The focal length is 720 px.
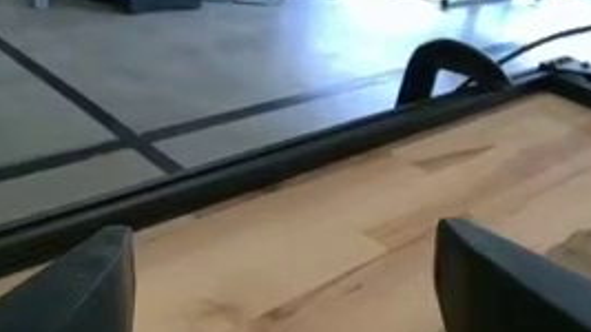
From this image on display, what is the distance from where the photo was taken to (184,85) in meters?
2.791

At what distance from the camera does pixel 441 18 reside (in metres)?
4.130

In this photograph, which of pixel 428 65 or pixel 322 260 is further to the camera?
pixel 428 65

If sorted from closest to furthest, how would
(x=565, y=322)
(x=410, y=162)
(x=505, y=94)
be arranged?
(x=565, y=322) → (x=410, y=162) → (x=505, y=94)

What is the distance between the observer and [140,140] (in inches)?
90.83

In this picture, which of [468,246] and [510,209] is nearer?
[468,246]

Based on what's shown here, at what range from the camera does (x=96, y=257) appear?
0.297 feet

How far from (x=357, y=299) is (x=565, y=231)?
19.4cm

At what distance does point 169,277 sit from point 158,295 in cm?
1.7

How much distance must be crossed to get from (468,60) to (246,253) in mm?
392

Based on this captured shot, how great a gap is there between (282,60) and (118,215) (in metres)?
2.842

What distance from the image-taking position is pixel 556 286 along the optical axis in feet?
0.279

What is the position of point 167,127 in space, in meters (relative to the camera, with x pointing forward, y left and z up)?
(2.444, 0.447, 0.134)

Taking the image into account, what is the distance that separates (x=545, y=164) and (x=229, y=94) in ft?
7.305

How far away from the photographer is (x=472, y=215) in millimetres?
517

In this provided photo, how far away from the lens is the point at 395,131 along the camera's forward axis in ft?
1.991

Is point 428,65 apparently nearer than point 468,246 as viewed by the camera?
No

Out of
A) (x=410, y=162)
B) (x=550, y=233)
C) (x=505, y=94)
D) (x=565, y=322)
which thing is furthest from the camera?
(x=505, y=94)

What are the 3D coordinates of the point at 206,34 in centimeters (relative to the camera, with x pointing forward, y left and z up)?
(337.3, 42.7, 62.8)

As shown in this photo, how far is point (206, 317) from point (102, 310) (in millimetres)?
289

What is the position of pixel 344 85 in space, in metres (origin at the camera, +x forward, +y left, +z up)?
(3.090, -0.199, 0.346)

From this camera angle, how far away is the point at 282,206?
47.7 cm

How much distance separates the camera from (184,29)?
335.6 centimetres
